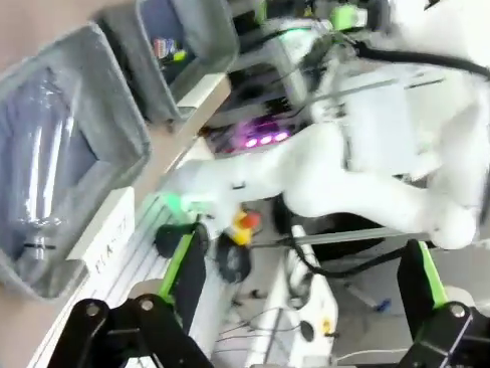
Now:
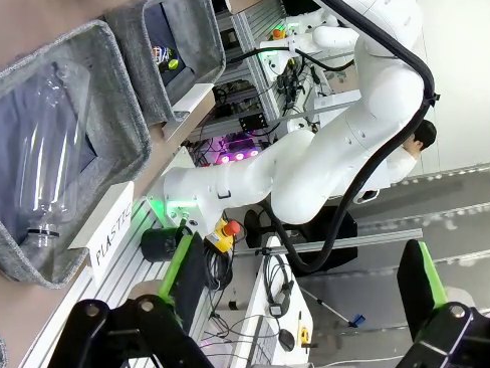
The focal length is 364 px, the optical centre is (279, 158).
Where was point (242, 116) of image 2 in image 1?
[268, 98]
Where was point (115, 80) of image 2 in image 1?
[110, 82]
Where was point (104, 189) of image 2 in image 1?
[105, 195]
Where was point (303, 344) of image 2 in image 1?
[326, 334]
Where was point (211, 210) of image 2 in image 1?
[226, 204]
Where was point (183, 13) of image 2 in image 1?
[190, 1]
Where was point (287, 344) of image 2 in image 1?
[307, 336]
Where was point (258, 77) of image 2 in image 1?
[280, 61]
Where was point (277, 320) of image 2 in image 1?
[297, 312]
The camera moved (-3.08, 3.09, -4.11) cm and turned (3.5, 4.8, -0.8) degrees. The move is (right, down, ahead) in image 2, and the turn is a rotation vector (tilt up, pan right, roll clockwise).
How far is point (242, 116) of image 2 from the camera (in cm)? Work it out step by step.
In image 1: (268, 98)
Lens distortion: small
With the camera's turn undone = (268, 98) rotated by (-3.5, -4.8, 0.8) degrees = (238, 120)
Disparity in x = 238 - 242 = -4 px, too small to triangulate
Estimated depth ≈ 212.1 cm
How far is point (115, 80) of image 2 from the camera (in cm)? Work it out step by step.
In image 1: (110, 82)
Lens distortion: too large to triangulate
Estimated depth ≈ 47.6 cm
